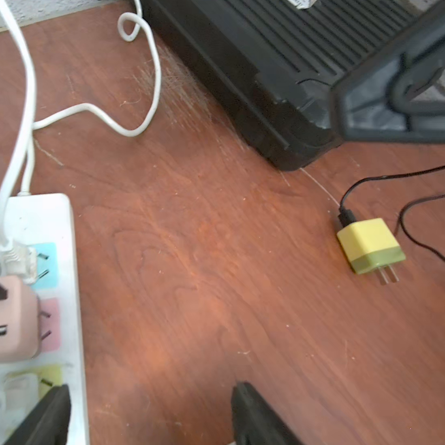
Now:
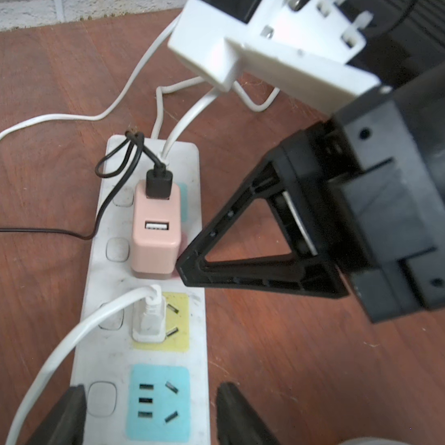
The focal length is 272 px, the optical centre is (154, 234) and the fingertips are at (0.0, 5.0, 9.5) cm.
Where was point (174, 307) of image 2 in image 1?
[48, 380]
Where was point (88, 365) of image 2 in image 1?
out of view
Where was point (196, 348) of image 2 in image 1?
[75, 413]
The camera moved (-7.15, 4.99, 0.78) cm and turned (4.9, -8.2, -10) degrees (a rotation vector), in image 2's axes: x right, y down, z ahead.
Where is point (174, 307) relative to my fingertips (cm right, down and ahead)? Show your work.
Same point in image 1: (48, 380)
Lens distortion: small
Without the rotation = (48, 380) rotated by (-4.9, 8.2, 10) degrees = (62, 385)
Disparity in x = 62 − 174 = -112 px
Pixels from centre = 62 − 154 = -92 px
Depth = (focal length × move right − pixels from centre × move ahead) ÷ disparity = (272 × (-7.15) − (-92) × 0.78) ÷ (-112) = (-1944.8 − (-71.76)) ÷ (-112) = -1873.04 ÷ (-112) = 16.7 cm
Right of the camera ≈ 1.2 cm
Down from the camera ≈ 4.2 cm
Offset = (right, down, depth) − fingertips = (1.2, 4.2, 16.7) − (0.0, 5.0, 9.5) = (1.2, -0.8, 7.2) cm
Would the fingertips close on that exact spot? no
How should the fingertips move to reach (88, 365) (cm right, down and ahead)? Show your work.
Same point in image 1: out of view, so can't triangulate
Depth ≈ 15.7 cm
Right of the camera ≈ -3.8 cm
Down from the camera ≈ 7.0 cm
Offset = (right, down, depth) − fingertips = (-3.8, 7.0, 15.7) − (0.0, 5.0, 9.5) = (-3.8, 2.0, 6.2) cm
Would the fingertips close on that exact spot? no
